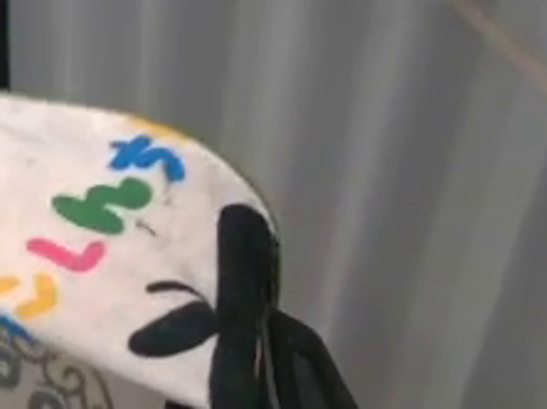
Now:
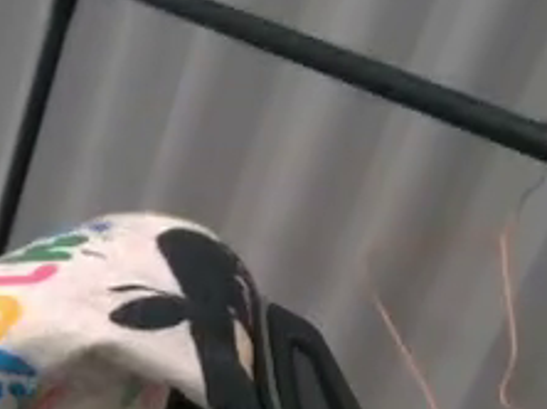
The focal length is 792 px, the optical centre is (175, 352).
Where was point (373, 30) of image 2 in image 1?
out of view
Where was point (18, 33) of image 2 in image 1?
out of view
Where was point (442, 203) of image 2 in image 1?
out of view
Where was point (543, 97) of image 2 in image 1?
out of view
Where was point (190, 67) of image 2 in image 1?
out of view
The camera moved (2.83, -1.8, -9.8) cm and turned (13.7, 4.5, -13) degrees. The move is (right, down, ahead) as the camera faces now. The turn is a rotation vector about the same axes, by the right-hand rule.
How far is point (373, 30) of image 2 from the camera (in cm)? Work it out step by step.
Same point in image 1: out of view, so can't triangulate
Depth ≈ 120.9 cm
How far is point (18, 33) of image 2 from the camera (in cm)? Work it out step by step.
Same point in image 1: out of view, so can't triangulate
Depth ≈ 158.3 cm
